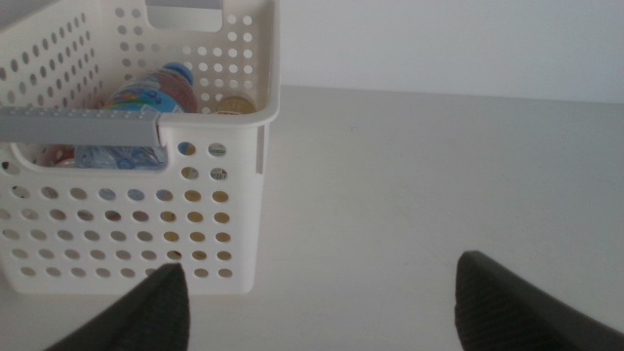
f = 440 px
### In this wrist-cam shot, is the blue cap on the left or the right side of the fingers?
left

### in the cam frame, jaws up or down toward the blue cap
up

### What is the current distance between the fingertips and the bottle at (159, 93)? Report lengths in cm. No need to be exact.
26

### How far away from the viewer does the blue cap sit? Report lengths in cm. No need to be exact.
40

